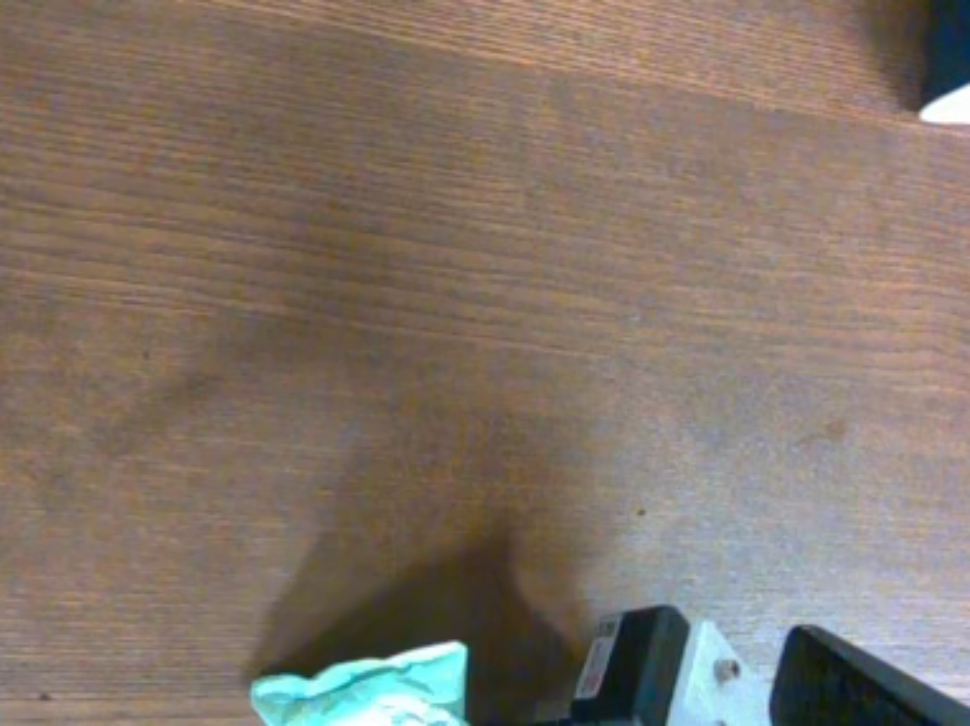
The remaining forward travel before the fingers are even with the teal packet is 13.3 centimeters.
To point straight at the teal packet, the robot's hand shifts in its camera picture down.
